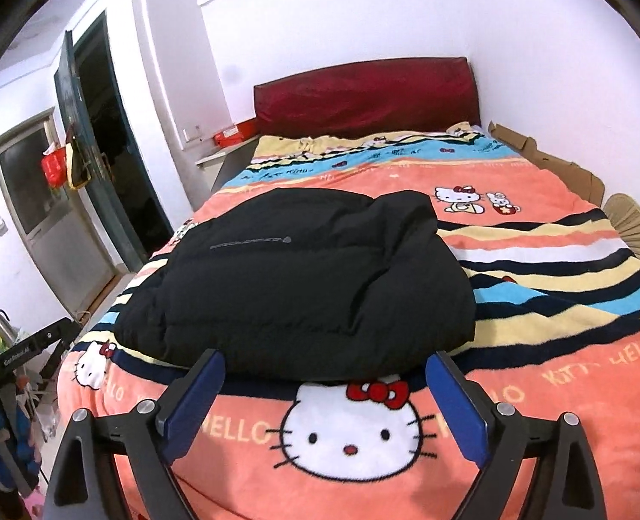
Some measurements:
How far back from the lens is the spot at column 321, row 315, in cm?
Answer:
About 25.5 cm.
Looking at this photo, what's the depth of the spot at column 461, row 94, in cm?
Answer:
About 124.1 cm.
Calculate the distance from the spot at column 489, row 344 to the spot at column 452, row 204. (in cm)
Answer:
About 49.8 cm.
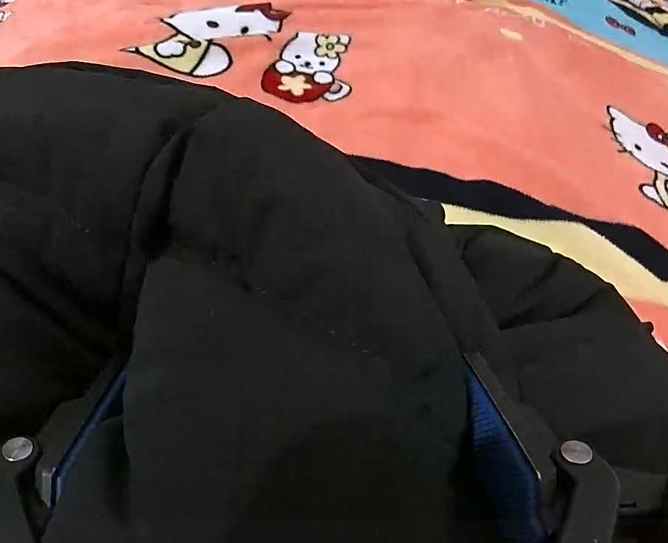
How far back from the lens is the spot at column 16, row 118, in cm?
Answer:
About 12.2 cm.
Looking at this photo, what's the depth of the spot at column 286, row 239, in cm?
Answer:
About 10.9 cm.
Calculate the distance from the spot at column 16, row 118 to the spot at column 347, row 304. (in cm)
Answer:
About 12.8 cm.
